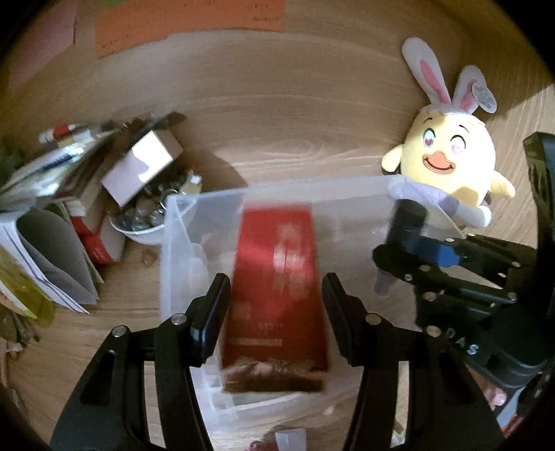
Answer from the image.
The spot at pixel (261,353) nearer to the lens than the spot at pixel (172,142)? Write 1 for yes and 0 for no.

1

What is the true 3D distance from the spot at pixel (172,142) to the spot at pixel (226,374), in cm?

20.8 cm

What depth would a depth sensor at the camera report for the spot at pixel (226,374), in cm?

7.3 cm

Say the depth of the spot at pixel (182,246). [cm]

15.7 cm

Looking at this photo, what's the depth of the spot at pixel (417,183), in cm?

21.8 cm

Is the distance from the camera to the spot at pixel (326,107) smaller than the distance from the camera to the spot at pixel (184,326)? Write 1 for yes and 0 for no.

0

